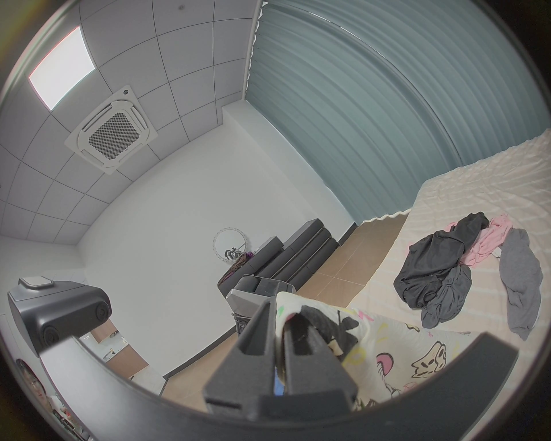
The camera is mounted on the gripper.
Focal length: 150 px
Q: Where along the depth axis is the spot at pixel (270,157), counting from the camera (metres)?
A: ~2.06 metres
Q: camera to the spot at pixel (328,150) distance pls
Measure in metres.
A: ~1.75 metres
Q: Please identify which of the spot at pixel (280,106) and the spot at pixel (248,154) is nearest the camera.
A: The spot at pixel (280,106)
Q: Compare the depth of the spot at pixel (256,216) and the spot at pixel (228,286); which is closer to the camera?
A: The spot at pixel (228,286)
Q: distance camera the spot at pixel (239,97)
Measure in metres.
A: ~2.06 metres
Q: How far is the spot at pixel (256,216) to the spot at pixel (228,286) (metres)?
A: ~1.09 metres
